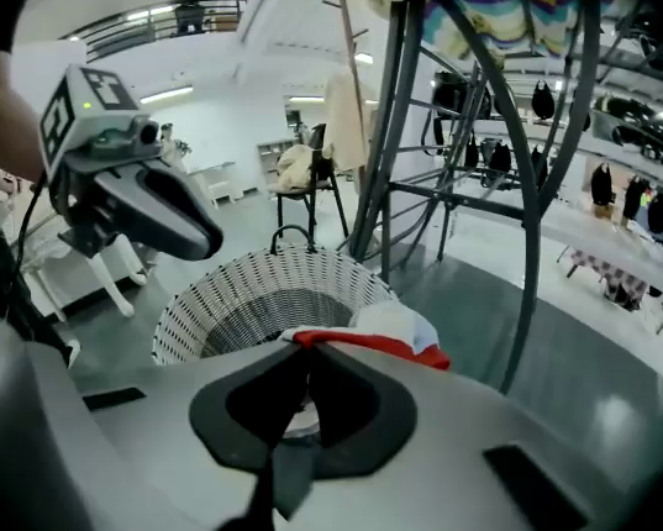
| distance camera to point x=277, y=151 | 370 cm |
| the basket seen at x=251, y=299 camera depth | 51 cm |
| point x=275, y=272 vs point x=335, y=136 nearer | point x=275, y=272 |
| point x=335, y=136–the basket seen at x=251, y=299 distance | 74 cm |
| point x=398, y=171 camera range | 98 cm |
